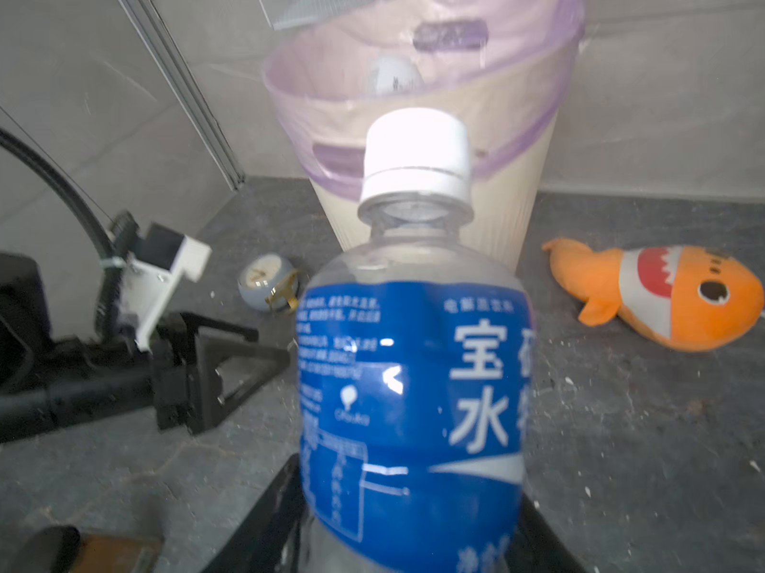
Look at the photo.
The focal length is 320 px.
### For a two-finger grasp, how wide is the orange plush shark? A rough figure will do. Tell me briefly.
I'd put it at 0.09 m.

